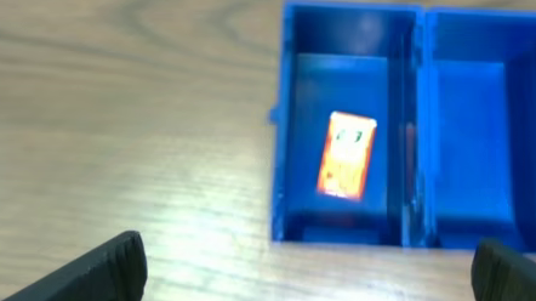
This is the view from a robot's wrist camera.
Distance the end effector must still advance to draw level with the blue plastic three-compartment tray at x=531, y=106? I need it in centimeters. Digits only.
21.1
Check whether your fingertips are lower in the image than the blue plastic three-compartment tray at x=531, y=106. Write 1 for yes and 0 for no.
1
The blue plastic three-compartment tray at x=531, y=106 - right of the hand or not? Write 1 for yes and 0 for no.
1
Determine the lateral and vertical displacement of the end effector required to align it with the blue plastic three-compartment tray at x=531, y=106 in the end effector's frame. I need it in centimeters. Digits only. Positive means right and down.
(16.3, 5.3)
